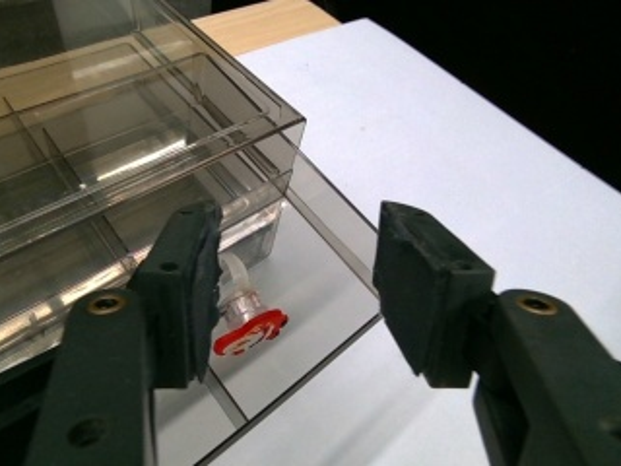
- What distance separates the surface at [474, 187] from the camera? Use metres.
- 0.323 m
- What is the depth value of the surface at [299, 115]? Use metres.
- 0.164 m
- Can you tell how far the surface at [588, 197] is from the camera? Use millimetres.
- 344 mm
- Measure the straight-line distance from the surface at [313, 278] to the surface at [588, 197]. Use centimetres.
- 23.9 cm
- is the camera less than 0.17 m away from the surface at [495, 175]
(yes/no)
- No
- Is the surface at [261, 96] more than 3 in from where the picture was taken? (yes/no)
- Yes
